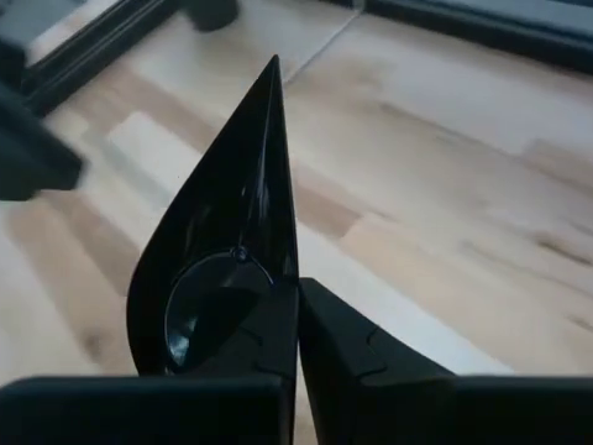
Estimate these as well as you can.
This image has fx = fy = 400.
Need depth of the glossy black teardrop plate @ (222, 235) from the camera.
1: 4.2 cm 2: 6.8 cm 3: 10.9 cm
-> 3
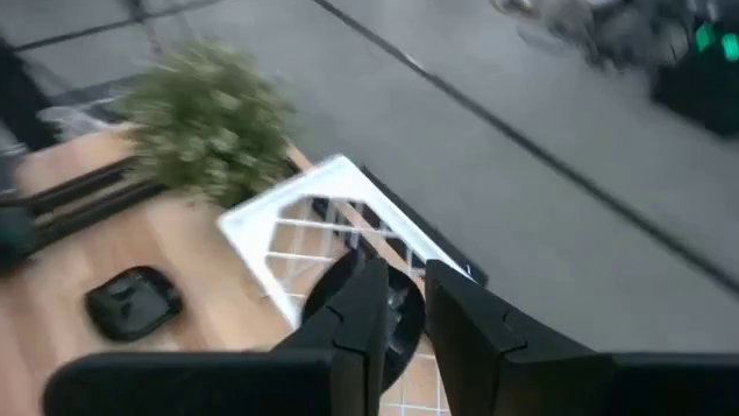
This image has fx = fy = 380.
Need depth of the plate @ (404, 328) from the camera.
1: 26.4 cm 2: 48.4 cm
-> 1
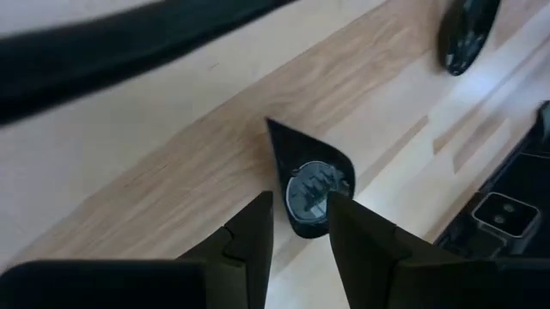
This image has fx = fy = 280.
Need depth of the glossy black teardrop-shaped mini plate @ (311, 185) from the camera.
1: 15.5 cm 2: 8.4 cm 3: 52.7 cm 4: 28.6 cm
-> 1
